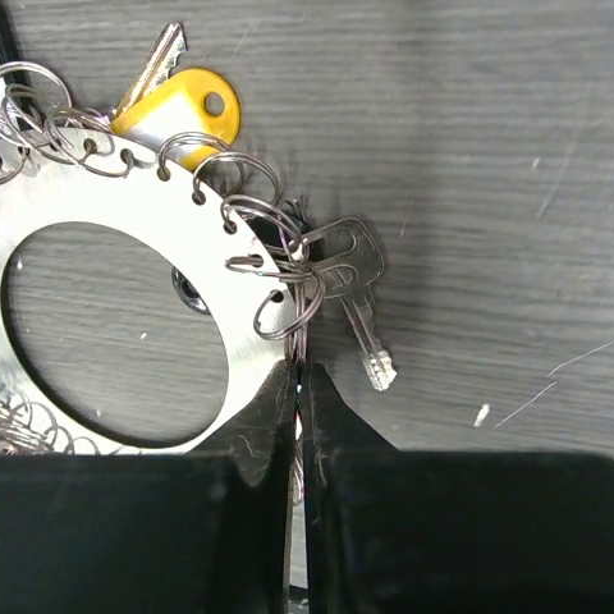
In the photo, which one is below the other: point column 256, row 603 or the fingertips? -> Point column 256, row 603
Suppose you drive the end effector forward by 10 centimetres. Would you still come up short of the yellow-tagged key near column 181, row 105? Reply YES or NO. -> NO
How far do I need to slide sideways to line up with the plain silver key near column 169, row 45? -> Left by 3.3 centimetres
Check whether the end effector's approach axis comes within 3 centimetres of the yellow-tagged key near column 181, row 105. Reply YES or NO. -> NO
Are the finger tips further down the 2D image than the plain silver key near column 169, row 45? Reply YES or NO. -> YES
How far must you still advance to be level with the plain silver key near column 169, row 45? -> Around 5.2 centimetres
